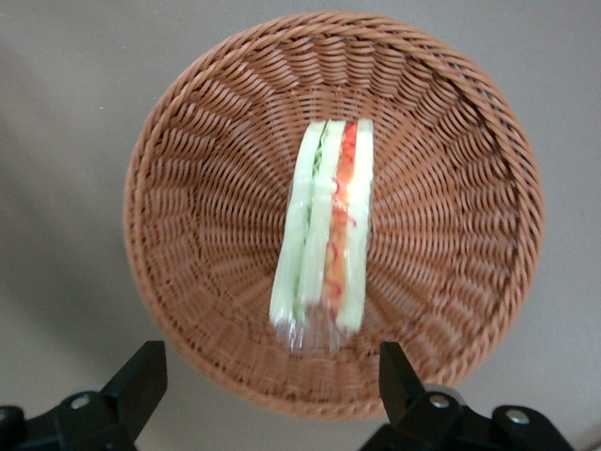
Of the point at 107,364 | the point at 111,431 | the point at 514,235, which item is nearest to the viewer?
the point at 111,431

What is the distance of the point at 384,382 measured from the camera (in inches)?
5.38

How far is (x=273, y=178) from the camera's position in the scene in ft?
0.968

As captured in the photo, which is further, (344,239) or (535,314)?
(535,314)

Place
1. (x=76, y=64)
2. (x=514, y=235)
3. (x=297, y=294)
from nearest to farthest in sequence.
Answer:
1. (x=297, y=294)
2. (x=514, y=235)
3. (x=76, y=64)

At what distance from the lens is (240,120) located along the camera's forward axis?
283mm

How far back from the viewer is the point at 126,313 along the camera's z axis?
345 mm

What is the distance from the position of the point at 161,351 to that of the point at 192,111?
0.584ft

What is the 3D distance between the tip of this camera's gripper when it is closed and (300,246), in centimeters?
7.2

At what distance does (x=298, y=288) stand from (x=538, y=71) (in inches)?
9.58

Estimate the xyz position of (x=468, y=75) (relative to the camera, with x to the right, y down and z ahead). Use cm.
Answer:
(10.1, -9.5, 22.2)

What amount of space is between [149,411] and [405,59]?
0.778 feet

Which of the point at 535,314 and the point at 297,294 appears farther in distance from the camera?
the point at 535,314

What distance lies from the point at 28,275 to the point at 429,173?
375 mm

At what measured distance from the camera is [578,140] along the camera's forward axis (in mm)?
279

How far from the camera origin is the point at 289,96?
0.900 ft

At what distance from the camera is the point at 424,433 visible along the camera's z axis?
88 mm

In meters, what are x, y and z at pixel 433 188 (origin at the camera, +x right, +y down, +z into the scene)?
(0.101, -0.033, 0.282)

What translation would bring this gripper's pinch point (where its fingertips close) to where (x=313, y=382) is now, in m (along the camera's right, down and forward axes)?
(0.021, 0.075, 0.139)

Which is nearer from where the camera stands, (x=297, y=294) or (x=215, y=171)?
(x=297, y=294)

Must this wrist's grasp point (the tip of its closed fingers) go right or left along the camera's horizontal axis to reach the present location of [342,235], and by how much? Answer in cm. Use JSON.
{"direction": "right", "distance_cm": 3.5}

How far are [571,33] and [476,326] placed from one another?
224 millimetres

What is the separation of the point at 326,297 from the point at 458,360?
0.137 m

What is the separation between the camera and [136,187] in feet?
0.858

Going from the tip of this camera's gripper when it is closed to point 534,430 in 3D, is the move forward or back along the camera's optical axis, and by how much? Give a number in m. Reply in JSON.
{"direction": "back", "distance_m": 0.074}

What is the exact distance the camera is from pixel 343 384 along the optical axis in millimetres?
298

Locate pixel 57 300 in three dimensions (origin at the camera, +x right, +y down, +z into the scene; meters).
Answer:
(-0.236, 0.067, 0.347)
